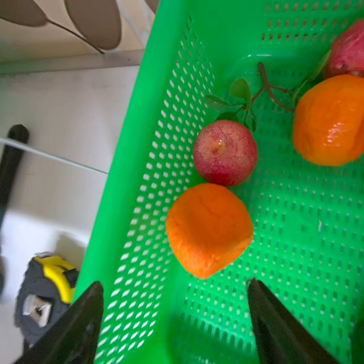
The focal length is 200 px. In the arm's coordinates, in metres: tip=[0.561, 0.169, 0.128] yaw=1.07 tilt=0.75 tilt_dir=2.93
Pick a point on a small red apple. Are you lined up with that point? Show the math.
Small red apple: at (224, 152)
Spot straight below the gripper: (191, 274)
Error right in the picture ≈ 0.026 m
Error up in the picture ≈ 0.082 m
Picture right, in the arm's axes = (cos(yaw), sin(yaw)) = (cos(1.07), sin(1.07)) = (0.480, 0.877)
Picture up, in the arm's axes = (-sin(yaw), cos(yaw)) = (-0.877, 0.480)
Move = error right × picture right + error up × picture up = 0.026 × (0.480, 0.877) + 0.082 × (-0.877, 0.480) = (-0.059, 0.062) m
Goal = tip + move = (0.561, 0.169) + (-0.059, 0.062) = (0.502, 0.231) m
Distance to move = √((-0.059)² + 0.062²) = 0.086 m
Lined up (within 0.02 m)? 0.086 ≥ 0.02, so no
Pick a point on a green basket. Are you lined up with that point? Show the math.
Green basket: at (319, 252)
Spot straight below the gripper: (191, 274)
Error right in the picture ≈ 0.097 m
Error up in the picture ≈ 0.010 m
Picture right, in the arm's axes = (cos(yaw), sin(yaw)) = (cos(1.07), sin(1.07)) = (0.480, 0.877)
Picture up, in the arm's axes = (-sin(yaw), cos(yaw)) = (-0.877, 0.480)
Move = error right × picture right + error up × picture up = 0.097 × (0.480, 0.877) + 0.010 × (-0.877, 0.480) = (0.038, 0.090) m
Goal = tip + move = (0.561, 0.169) + (0.038, 0.090) = (0.599, 0.259) m
Distance to move = √(0.038² + 0.090²) = 0.098 m
Lined up (within 0.02 m)? 0.098 ≥ 0.02, so no
